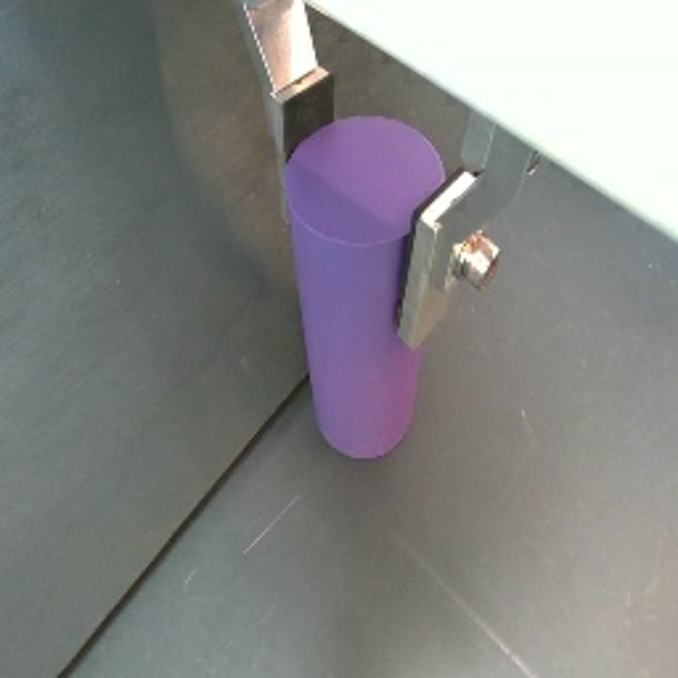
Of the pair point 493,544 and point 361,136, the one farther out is point 493,544.
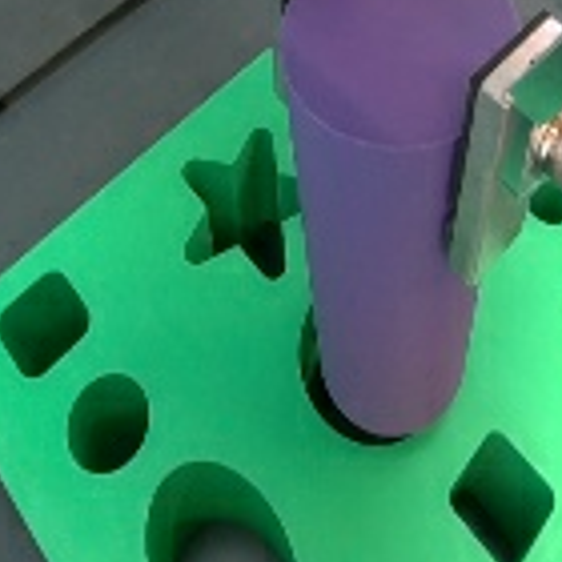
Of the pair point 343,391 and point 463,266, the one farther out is point 343,391.
